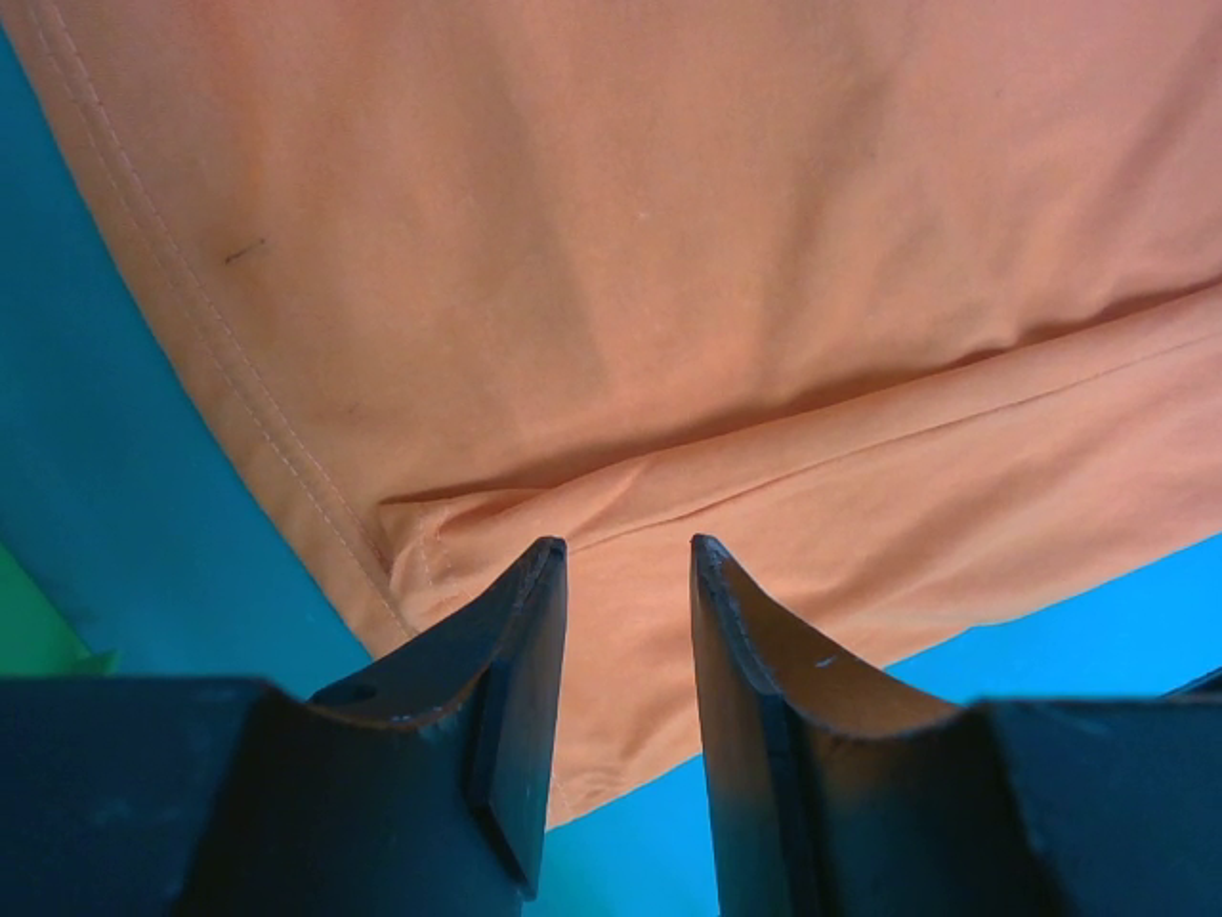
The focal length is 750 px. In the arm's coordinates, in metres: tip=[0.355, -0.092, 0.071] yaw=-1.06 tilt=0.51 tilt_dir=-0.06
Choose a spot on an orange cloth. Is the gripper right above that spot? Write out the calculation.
Orange cloth: at (837, 287)
Where the gripper would land: (569, 450)
Offset right in the image: about 0.071 m
Offset up in the image: about 0.038 m
Image right, in the arm's axes = (cos(yaw), sin(yaw)) = (cos(-1.06), sin(-1.06)) = (0.489, -0.872)
Image up, in the arm's axes = (-sin(yaw), cos(yaw)) = (0.872, 0.489)
Move = offset right * image right + offset up * image up = 0.071 * (0.489, -0.872) + 0.038 * (0.872, 0.489) = (0.068, -0.043) m
Target = tip + move = (0.355, -0.092) + (0.068, -0.043) = (0.423, -0.135) m
Distance to move = sqrt(0.068^2 + (-0.043)^2) = 0.080 m
Lined up (within 0.02 m)? 0.080 >= 0.02, so no
